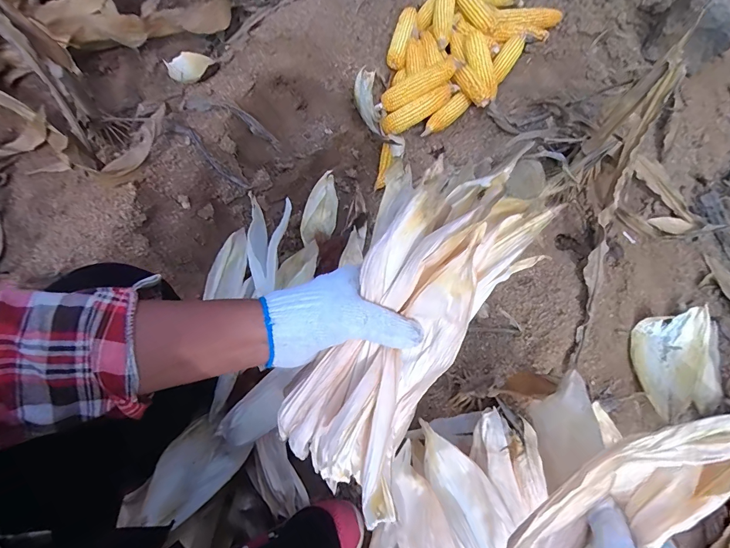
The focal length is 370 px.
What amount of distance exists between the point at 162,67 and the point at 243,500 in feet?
3.164

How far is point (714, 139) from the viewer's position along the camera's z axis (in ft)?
2.936

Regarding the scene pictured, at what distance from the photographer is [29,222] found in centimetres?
79.1

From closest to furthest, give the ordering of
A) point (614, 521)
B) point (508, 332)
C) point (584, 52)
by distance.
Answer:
point (614, 521) < point (508, 332) < point (584, 52)

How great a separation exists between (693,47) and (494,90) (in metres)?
0.405

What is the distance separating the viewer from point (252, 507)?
1.910 ft

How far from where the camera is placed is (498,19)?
95.5cm

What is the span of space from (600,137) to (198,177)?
0.713m

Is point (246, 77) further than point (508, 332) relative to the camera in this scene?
Yes

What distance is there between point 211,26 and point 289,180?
0.463 meters

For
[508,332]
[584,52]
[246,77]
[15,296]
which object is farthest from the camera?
[584,52]

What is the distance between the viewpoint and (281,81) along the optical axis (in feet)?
2.718

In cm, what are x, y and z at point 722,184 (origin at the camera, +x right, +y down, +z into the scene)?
(78.9, -19.7, 84.0)

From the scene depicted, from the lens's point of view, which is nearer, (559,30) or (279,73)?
(279,73)

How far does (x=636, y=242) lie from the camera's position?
0.760m

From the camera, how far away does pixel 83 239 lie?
2.271ft

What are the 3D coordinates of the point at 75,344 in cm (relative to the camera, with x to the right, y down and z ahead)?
(-20.0, 4.9, 25.6)

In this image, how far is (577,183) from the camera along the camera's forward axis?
737 millimetres

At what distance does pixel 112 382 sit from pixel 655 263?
90.2cm

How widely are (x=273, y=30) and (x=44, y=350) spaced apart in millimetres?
866

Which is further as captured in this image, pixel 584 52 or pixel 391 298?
pixel 584 52

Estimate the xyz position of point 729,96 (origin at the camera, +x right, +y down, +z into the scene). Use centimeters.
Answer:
(88.0, -42.8, 91.9)

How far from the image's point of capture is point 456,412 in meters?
0.620
